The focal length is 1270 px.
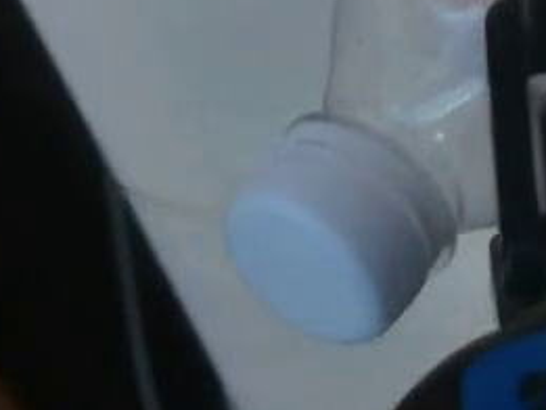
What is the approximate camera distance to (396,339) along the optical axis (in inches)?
29.21

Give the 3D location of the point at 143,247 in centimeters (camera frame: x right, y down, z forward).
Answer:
(-7.3, 2.4, 73.4)

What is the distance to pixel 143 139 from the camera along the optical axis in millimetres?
648

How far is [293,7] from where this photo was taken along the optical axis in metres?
0.552

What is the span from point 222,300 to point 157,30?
0.703 feet

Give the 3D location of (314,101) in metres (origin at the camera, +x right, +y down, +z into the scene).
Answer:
(0.019, -0.049, 0.599)

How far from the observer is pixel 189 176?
0.664m

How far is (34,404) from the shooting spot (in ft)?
3.587

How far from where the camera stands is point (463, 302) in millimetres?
698

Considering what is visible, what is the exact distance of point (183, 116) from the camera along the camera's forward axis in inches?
24.67

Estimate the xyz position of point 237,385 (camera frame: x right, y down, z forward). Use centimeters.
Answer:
(-2.2, 11.4, 82.3)

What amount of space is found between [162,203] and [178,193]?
0.048 feet

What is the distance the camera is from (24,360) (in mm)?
1119

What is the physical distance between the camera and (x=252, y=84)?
0.598 metres

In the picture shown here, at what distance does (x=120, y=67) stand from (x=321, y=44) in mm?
102
